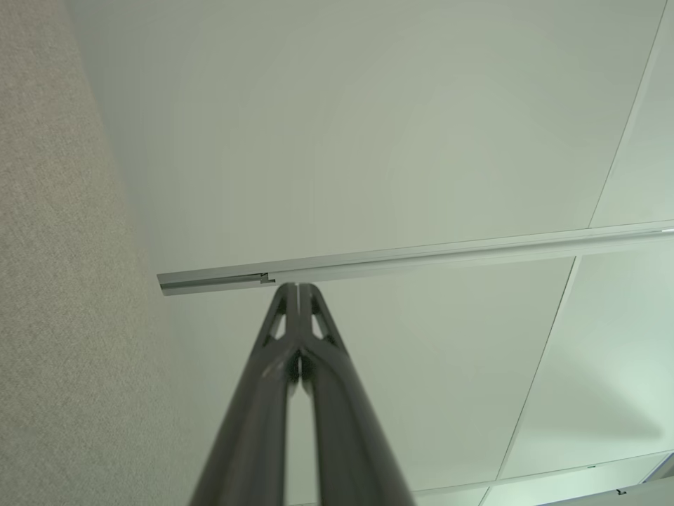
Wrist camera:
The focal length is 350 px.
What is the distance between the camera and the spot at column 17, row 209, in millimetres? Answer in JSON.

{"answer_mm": 177}

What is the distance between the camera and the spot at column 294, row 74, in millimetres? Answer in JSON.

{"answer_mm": 454}

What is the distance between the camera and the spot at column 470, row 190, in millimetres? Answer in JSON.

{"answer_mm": 558}

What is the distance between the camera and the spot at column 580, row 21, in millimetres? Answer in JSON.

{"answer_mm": 457}

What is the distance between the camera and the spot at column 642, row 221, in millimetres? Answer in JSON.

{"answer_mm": 631}

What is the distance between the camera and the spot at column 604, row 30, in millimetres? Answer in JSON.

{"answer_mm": 466}

